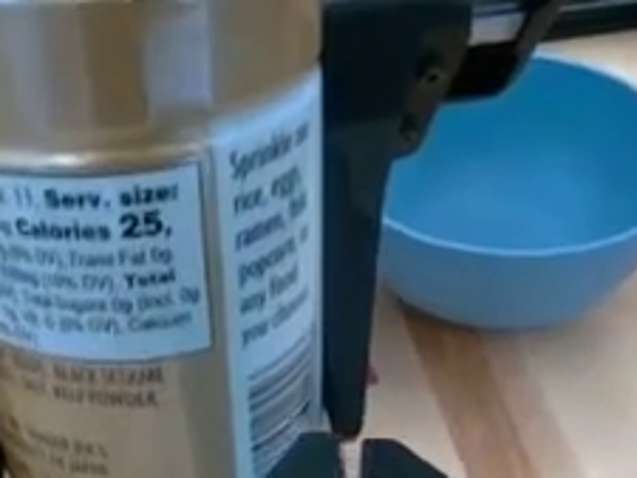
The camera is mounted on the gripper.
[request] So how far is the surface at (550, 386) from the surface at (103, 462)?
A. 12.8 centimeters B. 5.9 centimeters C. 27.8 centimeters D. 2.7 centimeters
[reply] C
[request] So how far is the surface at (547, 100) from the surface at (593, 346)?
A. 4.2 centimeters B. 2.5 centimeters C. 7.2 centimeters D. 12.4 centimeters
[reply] D
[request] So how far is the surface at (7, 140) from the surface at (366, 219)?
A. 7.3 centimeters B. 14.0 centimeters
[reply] A
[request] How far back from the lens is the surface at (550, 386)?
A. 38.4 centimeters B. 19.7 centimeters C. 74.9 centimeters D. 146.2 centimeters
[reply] A
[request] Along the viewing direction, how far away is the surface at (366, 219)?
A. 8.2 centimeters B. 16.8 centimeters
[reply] B
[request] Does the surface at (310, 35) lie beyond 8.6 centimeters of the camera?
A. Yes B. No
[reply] A
